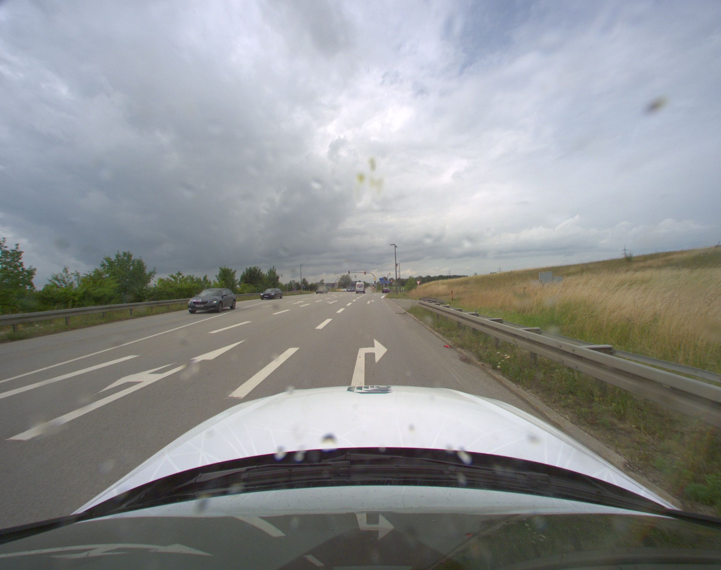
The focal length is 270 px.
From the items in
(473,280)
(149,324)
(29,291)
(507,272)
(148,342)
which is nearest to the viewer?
(148,342)

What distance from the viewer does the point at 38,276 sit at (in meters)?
15.7

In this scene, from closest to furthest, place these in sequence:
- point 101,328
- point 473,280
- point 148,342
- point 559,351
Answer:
point 559,351 < point 148,342 < point 101,328 < point 473,280

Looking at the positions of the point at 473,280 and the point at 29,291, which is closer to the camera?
the point at 29,291

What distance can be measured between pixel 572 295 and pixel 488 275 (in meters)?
41.4

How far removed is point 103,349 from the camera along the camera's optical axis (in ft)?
23.8

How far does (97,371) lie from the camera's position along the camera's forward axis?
5.14 meters

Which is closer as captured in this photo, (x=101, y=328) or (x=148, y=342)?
(x=148, y=342)

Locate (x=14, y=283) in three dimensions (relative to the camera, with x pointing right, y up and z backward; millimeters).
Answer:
(-18694, 14, -14344)

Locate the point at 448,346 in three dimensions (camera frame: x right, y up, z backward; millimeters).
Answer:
(2055, -1539, -6684)

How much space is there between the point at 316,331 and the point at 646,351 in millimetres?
8252

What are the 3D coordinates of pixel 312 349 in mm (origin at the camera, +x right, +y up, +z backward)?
(-1352, -1648, -6829)

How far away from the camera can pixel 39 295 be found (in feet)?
48.7

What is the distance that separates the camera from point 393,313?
51.0ft

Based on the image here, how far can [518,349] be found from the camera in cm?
439

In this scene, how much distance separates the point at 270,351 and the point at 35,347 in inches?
279

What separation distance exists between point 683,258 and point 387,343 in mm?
42640

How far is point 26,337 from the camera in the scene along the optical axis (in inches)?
347

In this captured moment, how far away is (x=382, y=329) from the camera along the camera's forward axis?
9.74 meters

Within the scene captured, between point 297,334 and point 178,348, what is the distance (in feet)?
10.7

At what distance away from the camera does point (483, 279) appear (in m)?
45.0

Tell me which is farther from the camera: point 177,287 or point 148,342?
point 177,287

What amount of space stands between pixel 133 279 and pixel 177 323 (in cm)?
1465
